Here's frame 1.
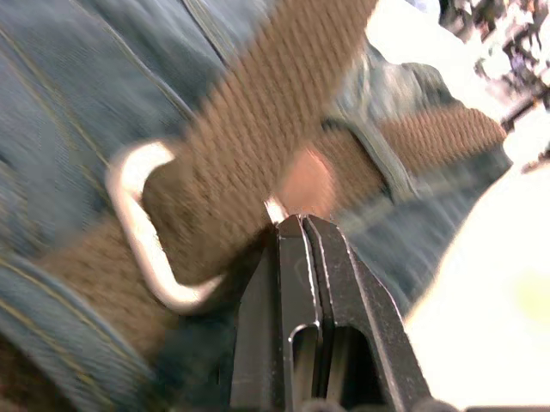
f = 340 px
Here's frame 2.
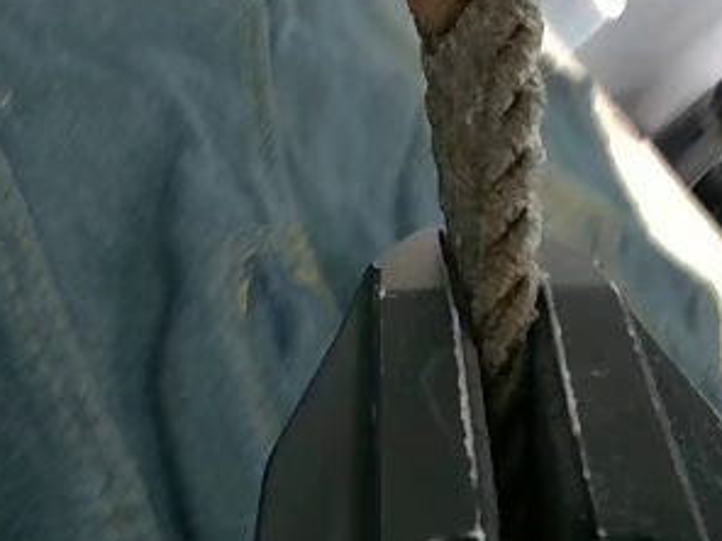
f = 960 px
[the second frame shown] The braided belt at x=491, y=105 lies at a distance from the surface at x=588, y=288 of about 1.7 cm.
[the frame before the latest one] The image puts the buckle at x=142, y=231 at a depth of 8.0 cm.
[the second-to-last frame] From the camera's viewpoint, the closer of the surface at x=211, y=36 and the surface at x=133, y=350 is the surface at x=133, y=350.
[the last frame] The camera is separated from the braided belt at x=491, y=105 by 7.3 cm.
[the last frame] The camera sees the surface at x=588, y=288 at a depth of 7.7 cm.
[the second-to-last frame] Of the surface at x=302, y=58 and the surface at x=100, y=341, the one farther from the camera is the surface at x=302, y=58.
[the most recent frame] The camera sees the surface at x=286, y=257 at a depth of 24.1 cm.
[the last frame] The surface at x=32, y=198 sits 20.2 cm from the camera.
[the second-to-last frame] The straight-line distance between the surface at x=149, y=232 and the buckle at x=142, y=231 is 0.2 cm.
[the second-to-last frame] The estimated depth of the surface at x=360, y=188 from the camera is 13.9 cm.
